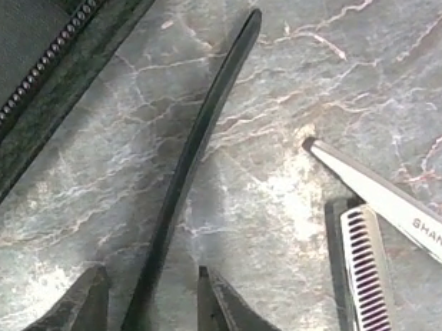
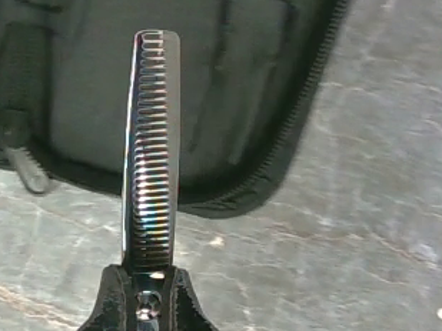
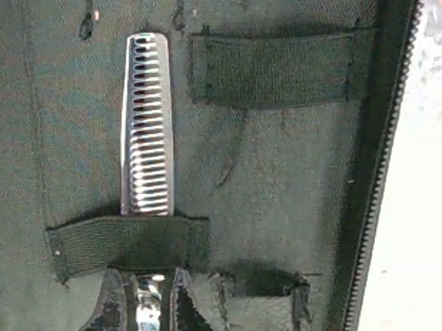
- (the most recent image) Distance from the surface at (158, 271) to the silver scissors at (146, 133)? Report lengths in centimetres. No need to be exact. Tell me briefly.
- About 4 centimetres, straight-line.
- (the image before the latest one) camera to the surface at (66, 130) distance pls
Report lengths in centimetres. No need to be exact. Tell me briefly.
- Looks like 20 centimetres.
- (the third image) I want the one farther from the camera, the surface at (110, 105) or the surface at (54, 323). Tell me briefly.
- Looks like the surface at (54, 323).
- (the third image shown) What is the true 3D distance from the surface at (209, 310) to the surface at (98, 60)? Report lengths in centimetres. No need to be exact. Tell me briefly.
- Estimated: 7 centimetres.
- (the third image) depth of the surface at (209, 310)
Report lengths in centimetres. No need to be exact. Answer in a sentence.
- The camera is 16 centimetres from the surface at (209, 310).
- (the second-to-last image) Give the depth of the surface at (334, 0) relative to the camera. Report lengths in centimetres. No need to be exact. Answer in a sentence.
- I'd estimate 19 centimetres.
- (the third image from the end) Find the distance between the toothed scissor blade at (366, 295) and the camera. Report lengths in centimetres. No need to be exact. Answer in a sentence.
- The camera is 16 centimetres from the toothed scissor blade at (366, 295).
